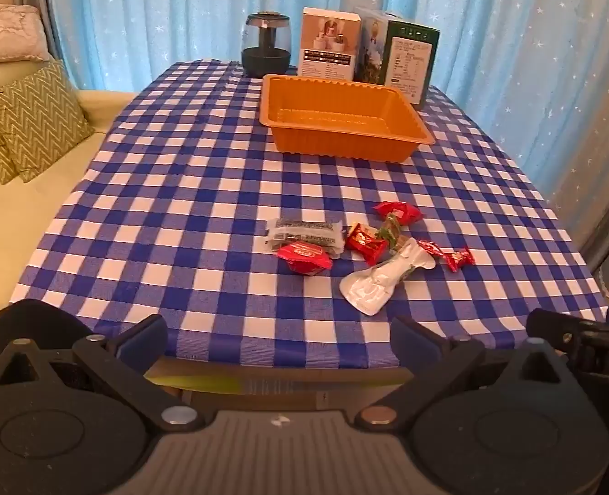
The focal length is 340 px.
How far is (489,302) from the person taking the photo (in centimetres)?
35.8

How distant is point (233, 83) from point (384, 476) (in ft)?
2.69

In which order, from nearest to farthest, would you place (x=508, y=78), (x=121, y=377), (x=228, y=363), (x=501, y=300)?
(x=121, y=377) < (x=228, y=363) < (x=501, y=300) < (x=508, y=78)

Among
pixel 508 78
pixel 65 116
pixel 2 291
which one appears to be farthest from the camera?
pixel 65 116

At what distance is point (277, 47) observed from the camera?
2.494 feet

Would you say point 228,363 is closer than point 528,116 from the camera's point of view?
Yes

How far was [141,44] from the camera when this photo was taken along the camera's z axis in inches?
40.73

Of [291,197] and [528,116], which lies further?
[528,116]

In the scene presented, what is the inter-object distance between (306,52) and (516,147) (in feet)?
2.65

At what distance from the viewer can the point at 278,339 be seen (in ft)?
0.98

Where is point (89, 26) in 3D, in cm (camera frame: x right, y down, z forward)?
(-88.5, -92.5, 98.5)

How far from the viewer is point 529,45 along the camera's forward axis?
2.457 ft

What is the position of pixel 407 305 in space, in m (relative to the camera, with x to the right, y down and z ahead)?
(0.110, 0.062, 0.347)

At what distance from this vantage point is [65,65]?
108.8 cm

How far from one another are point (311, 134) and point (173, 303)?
31.1 cm

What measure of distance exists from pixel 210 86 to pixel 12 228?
0.75m

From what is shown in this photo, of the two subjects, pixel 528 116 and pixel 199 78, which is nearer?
pixel 199 78

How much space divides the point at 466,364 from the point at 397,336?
0.172ft

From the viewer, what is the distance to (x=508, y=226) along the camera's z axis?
46.5 centimetres

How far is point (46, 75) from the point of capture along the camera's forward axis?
0.89m

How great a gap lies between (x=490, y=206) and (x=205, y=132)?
49.7 centimetres

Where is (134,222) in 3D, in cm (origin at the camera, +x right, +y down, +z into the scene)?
(-20.9, -3.0, 38.1)

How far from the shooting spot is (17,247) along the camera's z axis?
714 millimetres
